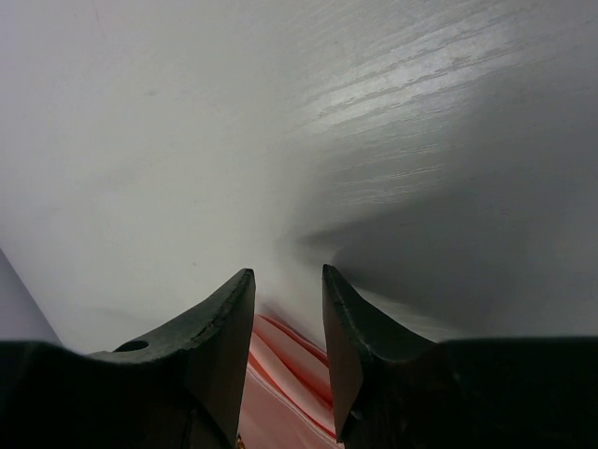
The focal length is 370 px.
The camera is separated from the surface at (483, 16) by 8.5cm.
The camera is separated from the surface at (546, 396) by 3.0cm.
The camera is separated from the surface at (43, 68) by 23.5cm.
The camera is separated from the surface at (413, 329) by 14.1cm.
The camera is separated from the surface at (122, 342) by 42.6cm.
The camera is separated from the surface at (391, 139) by 11.2cm.
